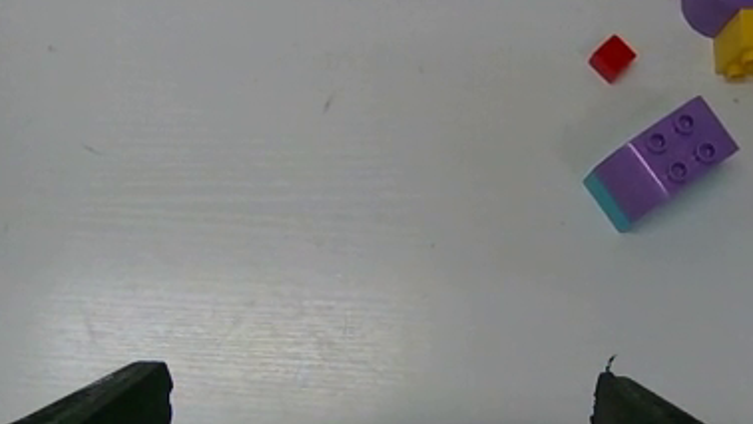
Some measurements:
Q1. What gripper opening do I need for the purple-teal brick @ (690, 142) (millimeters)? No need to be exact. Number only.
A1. 31

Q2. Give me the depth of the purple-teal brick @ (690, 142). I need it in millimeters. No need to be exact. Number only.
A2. 350

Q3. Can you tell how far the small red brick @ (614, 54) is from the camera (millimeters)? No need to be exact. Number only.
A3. 383

